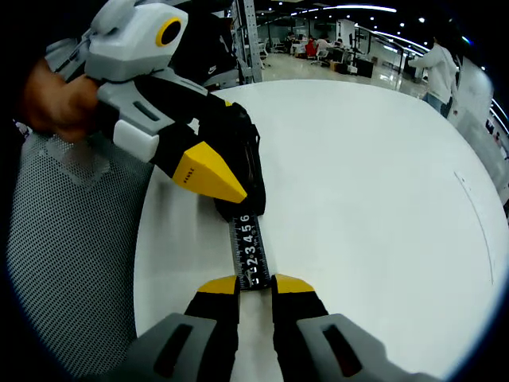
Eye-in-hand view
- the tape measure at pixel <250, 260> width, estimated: 2 cm
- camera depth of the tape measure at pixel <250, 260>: 12 cm
